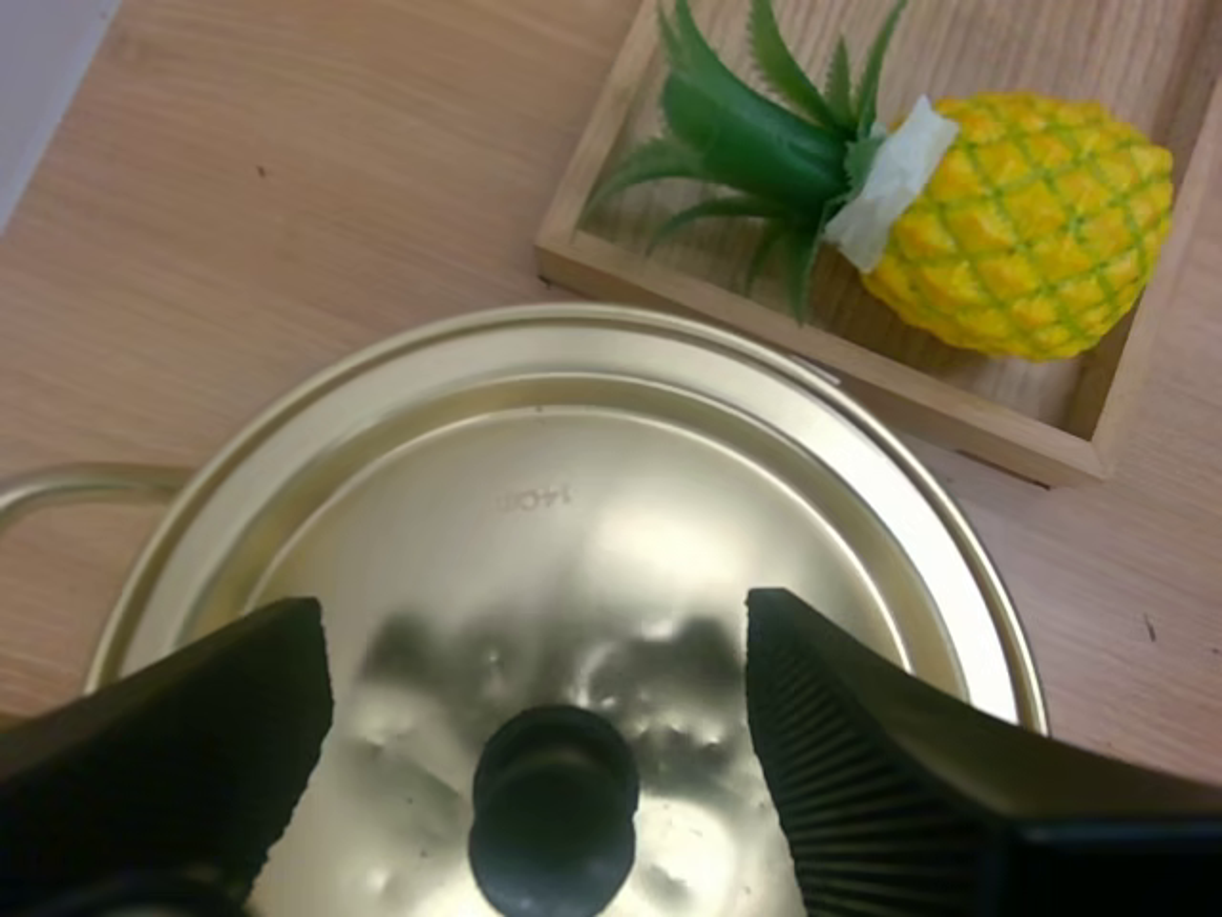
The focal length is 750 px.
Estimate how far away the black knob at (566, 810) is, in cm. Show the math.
Real size ≈ 2.4 cm
Opposite edges: (474, 810), (636, 810)
Size in the image = 636 - 474 = 162 px
Depth = focal length · real size / size in the image = 750 · 2.4 / 162 = 11.1 cm
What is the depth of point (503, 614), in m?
0.13
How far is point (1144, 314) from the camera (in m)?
0.19
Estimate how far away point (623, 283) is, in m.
0.19
